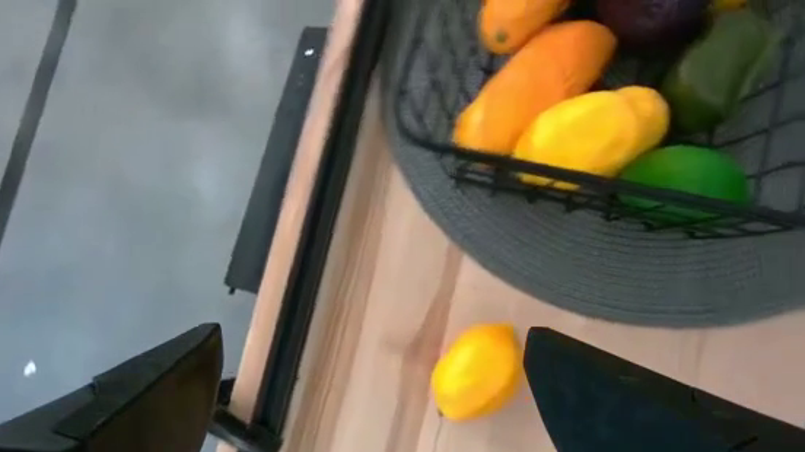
Is the dark purple fruit at <654, 24> on the left or right of the gripper as seen in the photo? -> With the gripper as reference, the dark purple fruit at <654, 24> sits to the right.
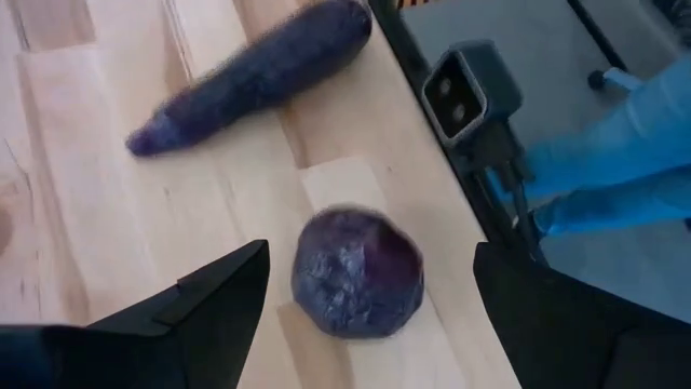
Is the aubergine at <313, 44> on the left or right of the gripper as seen in the photo? -> With the gripper as reference, the aubergine at <313, 44> sits to the left.
